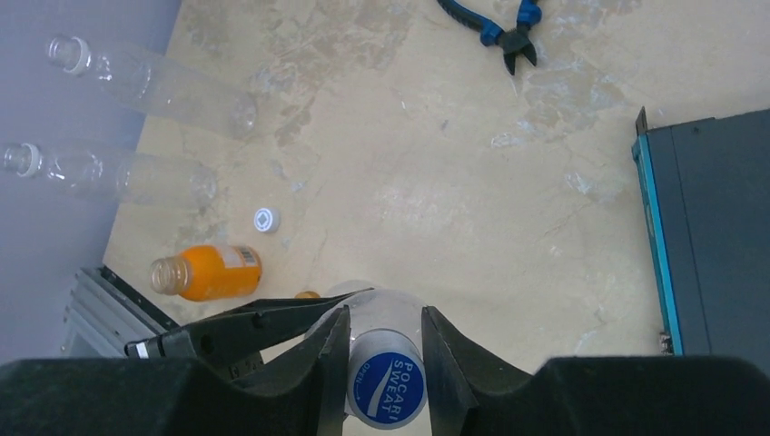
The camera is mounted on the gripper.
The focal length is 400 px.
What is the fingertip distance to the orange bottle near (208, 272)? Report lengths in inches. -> ~13.4 in
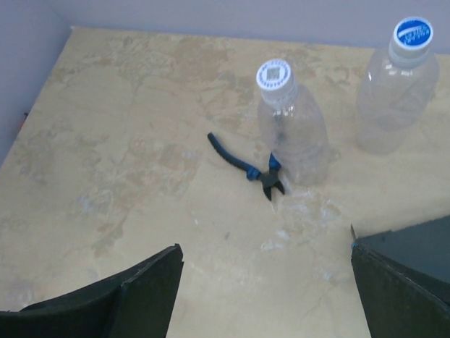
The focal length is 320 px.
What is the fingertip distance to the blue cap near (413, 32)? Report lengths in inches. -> ~8.2 in
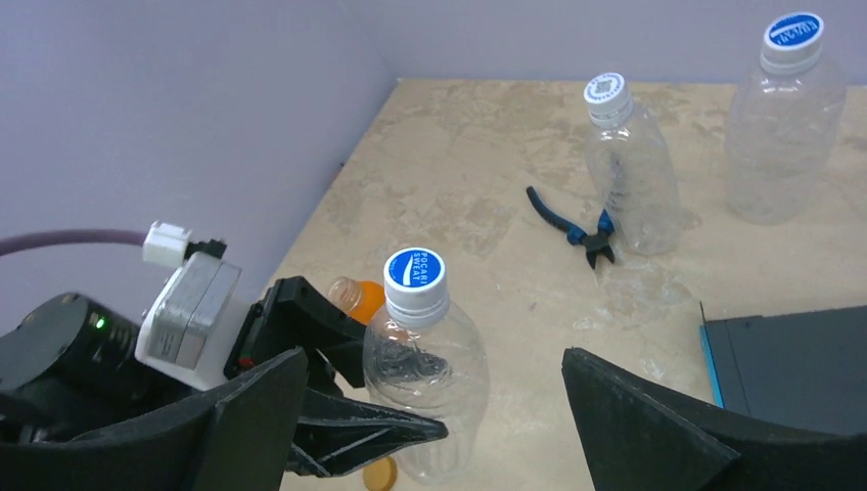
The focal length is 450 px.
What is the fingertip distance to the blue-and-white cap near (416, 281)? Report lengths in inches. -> ~2.4 in
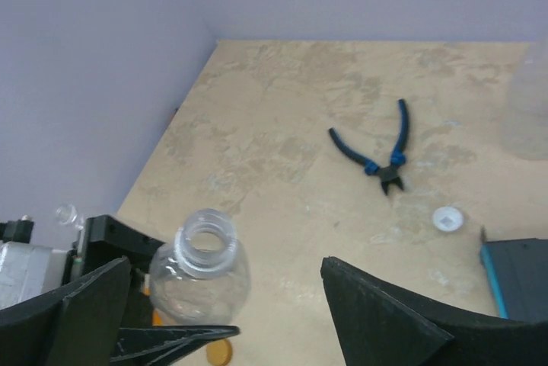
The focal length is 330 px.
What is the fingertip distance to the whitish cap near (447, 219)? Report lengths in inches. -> ~14.7 in
